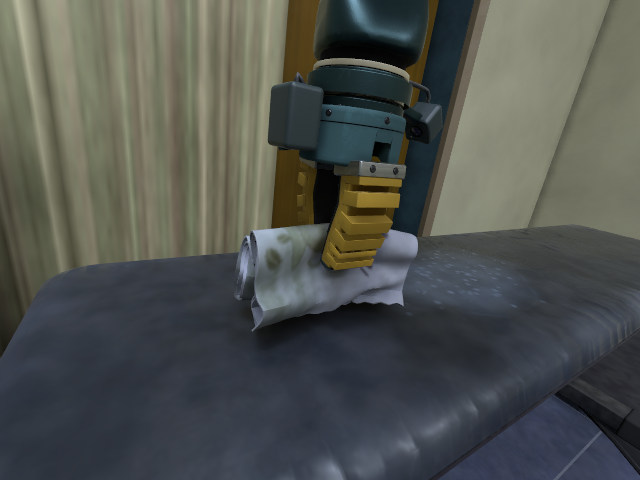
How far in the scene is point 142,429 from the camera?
0.14 meters

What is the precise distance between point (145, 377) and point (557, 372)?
30.4cm

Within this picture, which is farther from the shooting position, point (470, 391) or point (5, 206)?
point (5, 206)

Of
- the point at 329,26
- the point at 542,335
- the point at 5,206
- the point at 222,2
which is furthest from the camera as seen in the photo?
the point at 222,2

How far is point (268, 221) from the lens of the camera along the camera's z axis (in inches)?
21.65

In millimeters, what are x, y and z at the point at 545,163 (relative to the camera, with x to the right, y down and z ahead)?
(1236, -419, 1613)

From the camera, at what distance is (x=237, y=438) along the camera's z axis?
0.465ft

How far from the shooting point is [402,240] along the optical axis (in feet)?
0.77

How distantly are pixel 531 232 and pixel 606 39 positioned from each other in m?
1.50

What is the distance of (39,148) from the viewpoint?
36.2cm

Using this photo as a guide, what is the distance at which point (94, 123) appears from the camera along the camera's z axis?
0.38 meters

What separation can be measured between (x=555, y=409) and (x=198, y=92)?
3.548ft

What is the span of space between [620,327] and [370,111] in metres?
0.37

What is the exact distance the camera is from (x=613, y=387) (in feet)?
2.85

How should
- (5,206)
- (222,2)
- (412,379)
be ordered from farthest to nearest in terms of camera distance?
1. (222,2)
2. (5,206)
3. (412,379)

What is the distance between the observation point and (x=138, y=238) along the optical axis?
45.0cm

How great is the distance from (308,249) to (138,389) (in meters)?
0.13

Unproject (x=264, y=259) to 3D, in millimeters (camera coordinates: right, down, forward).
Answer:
(-34, 12, 182)

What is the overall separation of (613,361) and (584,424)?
0.43 metres

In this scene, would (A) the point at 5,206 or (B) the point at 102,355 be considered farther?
(A) the point at 5,206

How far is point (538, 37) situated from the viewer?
1.23 meters

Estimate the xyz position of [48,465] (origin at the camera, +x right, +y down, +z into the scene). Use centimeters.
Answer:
(-11.2, 9.3, 12.2)

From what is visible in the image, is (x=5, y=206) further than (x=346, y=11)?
Yes
